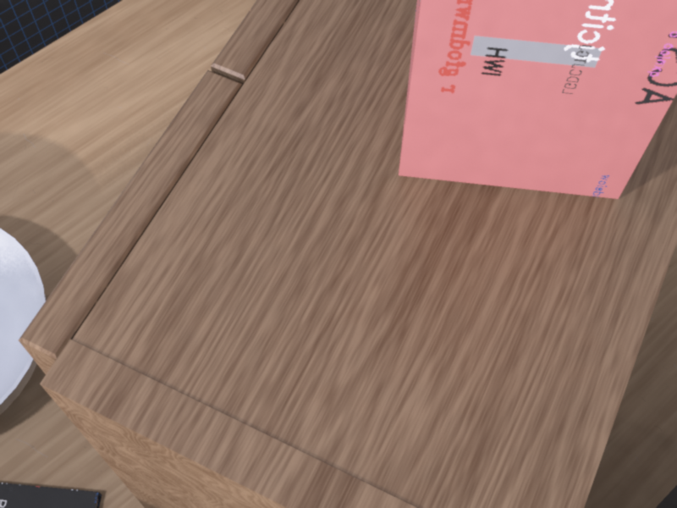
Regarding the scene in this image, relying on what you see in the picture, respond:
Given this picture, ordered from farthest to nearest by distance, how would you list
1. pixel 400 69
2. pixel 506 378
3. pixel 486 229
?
pixel 400 69 → pixel 486 229 → pixel 506 378

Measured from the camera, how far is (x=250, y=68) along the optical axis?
0.320 meters

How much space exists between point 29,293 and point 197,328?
1.676ft

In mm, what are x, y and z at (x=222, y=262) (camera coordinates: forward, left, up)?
(284, 37, -3)

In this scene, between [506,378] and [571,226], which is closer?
[506,378]

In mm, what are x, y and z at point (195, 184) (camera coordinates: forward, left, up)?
(297, 47, 23)

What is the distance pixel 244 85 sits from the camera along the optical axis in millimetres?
316

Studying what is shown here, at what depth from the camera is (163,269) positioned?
282mm

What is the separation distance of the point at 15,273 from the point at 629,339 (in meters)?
0.591

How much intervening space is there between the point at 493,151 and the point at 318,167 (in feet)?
0.194

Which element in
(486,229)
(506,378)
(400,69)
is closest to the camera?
(506,378)

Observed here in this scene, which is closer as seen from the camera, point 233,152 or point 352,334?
point 352,334

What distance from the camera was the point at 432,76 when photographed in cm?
25.2

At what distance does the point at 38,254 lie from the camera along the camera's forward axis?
794 mm

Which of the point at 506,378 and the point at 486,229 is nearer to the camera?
the point at 506,378

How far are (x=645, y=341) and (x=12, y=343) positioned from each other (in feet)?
1.745

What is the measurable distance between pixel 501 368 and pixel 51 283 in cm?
59.3

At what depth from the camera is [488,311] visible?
27.7 cm

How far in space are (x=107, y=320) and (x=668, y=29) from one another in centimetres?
17.8

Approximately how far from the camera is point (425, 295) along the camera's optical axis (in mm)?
279

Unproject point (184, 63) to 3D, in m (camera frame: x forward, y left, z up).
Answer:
(0.894, 0.154, 0.189)

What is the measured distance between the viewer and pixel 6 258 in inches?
29.31

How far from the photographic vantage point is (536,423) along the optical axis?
261mm
